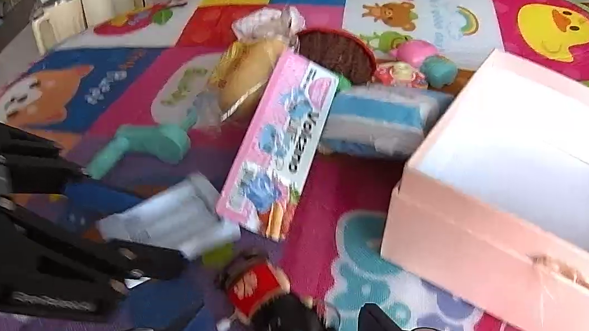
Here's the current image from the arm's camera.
To reach the teal toy, the pink packet would have to move horizontally in the image, toward the left.
Sliding the teal toy over to the bagged bun would move it in the image in this vertical direction: up.
The displacement taking the small doll at pixel (271, 305) to the pink packet at pixel (282, 150), expressed in the camera's left/right, up/down and forward/back, is 5 mm to the right, 79 mm up and 69 mm forward.
If the small doll were picked up and set down at the blue-striped pack, it would have traveled across the image to the right.
To reach the small doll, the open pink box at pixel (554, 216) would have to move horizontally in the image, toward the left.
In this photo, the way the bagged bun must go, left or right, to reach the open pink box at pixel (554, 216) is right.
The open pink box at pixel (554, 216) is the target; the vertical direction the blue-striped pack needs to travel in the image is down.
